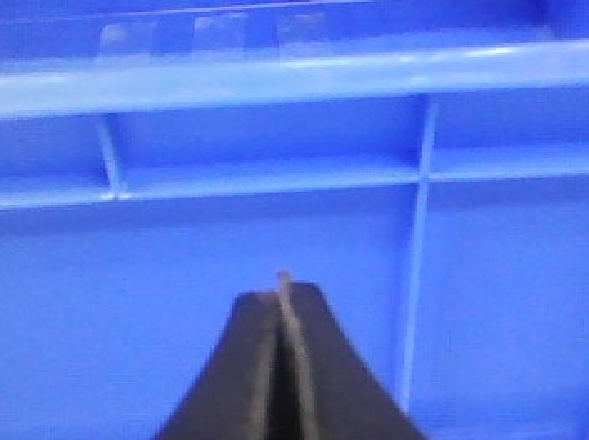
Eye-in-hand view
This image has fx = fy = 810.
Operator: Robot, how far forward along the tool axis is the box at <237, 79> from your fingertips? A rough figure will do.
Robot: 6 centimetres
